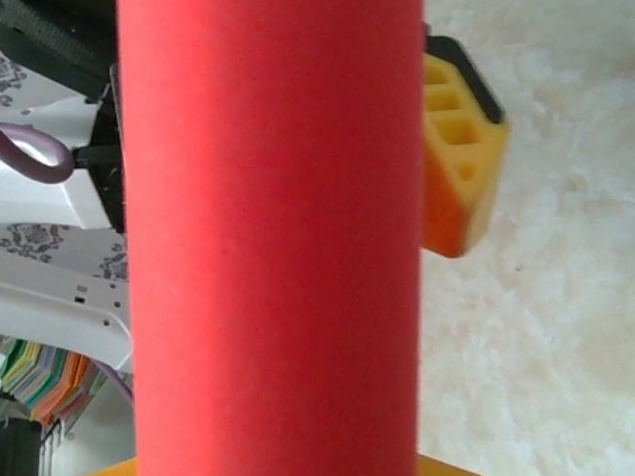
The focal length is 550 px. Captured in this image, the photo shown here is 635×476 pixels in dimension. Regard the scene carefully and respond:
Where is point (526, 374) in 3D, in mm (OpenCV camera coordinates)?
(135, 89, 365)

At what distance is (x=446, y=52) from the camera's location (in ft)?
0.55

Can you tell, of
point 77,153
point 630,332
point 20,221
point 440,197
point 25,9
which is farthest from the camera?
point 630,332

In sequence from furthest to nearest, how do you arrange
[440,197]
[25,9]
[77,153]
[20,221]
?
[20,221], [77,153], [25,9], [440,197]

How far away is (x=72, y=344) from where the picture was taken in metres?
0.42

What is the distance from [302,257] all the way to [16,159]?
25.6 cm

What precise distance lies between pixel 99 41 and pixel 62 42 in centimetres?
1.5

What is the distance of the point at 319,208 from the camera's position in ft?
0.15

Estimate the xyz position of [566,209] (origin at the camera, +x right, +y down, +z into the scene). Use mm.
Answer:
(172, -19, 394)

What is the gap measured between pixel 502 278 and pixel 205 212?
0.39 meters

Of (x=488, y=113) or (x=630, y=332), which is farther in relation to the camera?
(x=630, y=332)

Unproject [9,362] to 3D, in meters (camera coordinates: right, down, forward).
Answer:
(-0.488, 0.198, 0.833)

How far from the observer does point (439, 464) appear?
3.13 inches

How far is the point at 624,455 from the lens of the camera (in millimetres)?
306

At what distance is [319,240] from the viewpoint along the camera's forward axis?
4.7 centimetres

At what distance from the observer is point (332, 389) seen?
4.9cm

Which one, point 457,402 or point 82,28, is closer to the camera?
point 82,28

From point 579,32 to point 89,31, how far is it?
15.12 inches

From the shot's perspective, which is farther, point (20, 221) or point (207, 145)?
point (20, 221)

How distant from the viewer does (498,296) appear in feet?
1.33

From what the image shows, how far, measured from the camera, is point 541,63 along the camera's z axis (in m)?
0.47

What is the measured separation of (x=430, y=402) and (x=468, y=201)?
1.018ft

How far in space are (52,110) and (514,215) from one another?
1.062 ft
